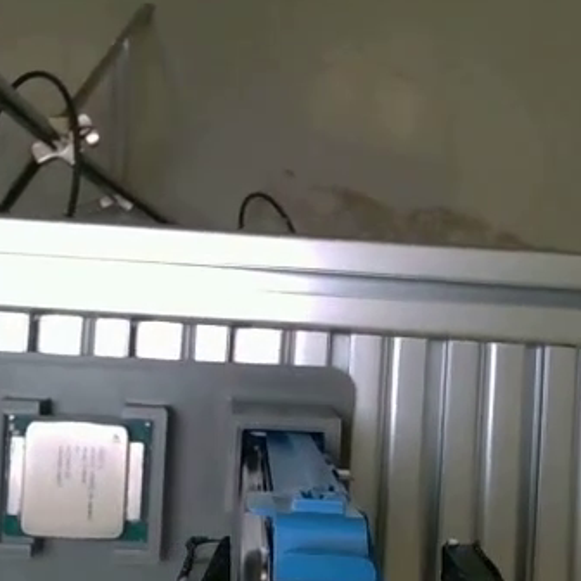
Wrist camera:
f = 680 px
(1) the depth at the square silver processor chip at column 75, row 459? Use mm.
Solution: 248 mm.
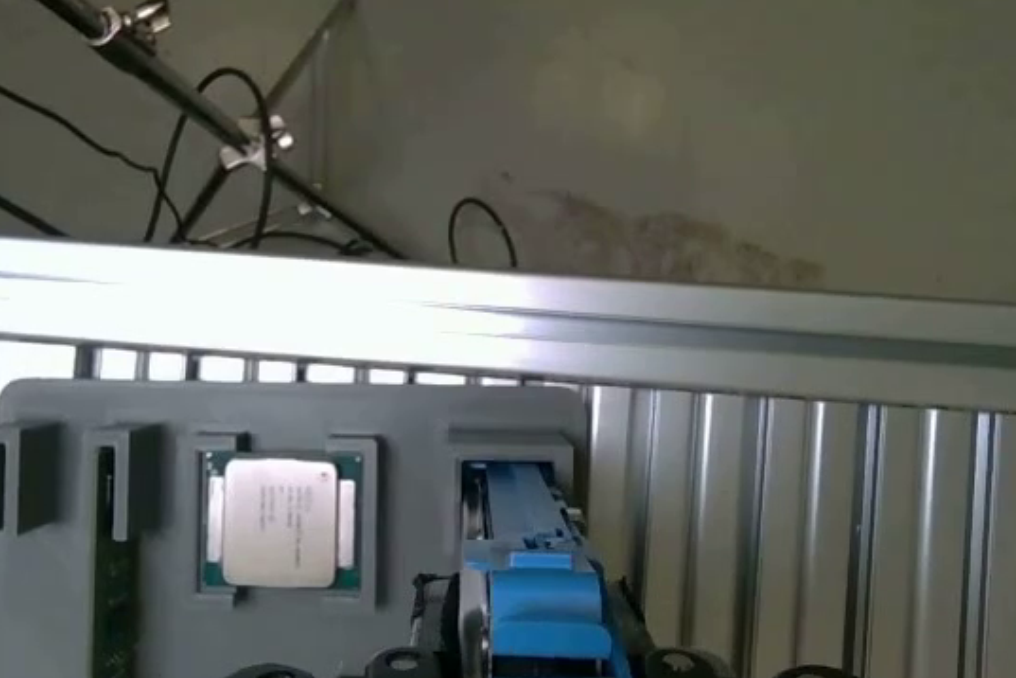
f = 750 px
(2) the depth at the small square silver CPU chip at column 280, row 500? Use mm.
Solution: 248 mm.
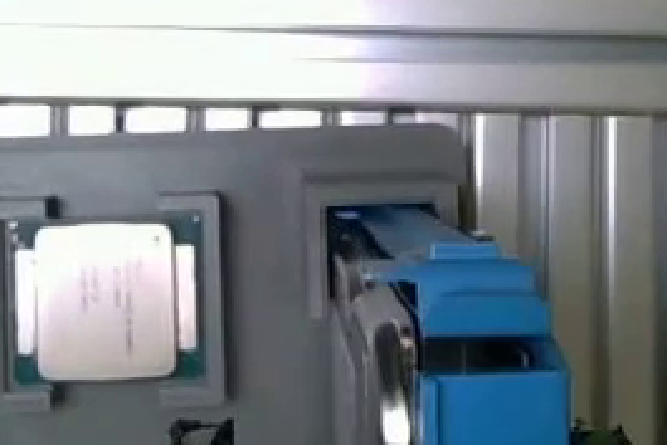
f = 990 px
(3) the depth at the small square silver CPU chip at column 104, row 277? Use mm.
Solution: 271 mm.
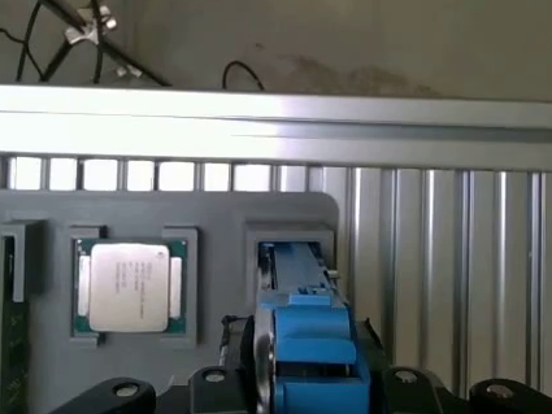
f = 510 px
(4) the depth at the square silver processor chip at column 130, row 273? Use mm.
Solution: 243 mm.
